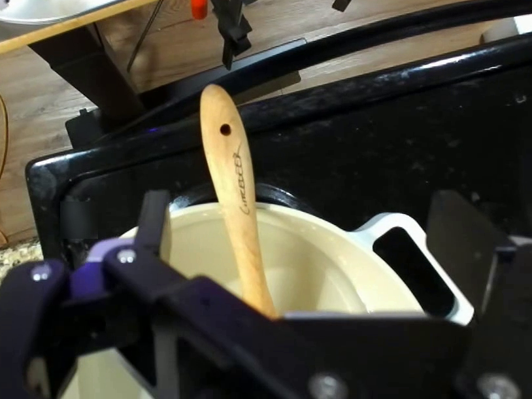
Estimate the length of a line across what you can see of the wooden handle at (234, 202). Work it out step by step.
Physical span: about 1.9 cm
Opposite edges: (221, 206), (255, 198)
Span in the image = sqrt((255 - 221)^2 + (206 - 198)^2) = 35 px
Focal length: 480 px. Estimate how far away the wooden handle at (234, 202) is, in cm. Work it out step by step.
Depth = focal length * physical span / span in the image = 480 * 1.9 / 35 = 26.1 cm
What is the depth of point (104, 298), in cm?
11.1
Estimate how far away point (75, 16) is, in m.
0.429
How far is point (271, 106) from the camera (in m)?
0.397
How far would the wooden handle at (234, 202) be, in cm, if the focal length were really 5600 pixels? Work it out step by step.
Depth = focal length * physical span / span in the image = 5600 * 1.9 / 35 = 304.0 cm
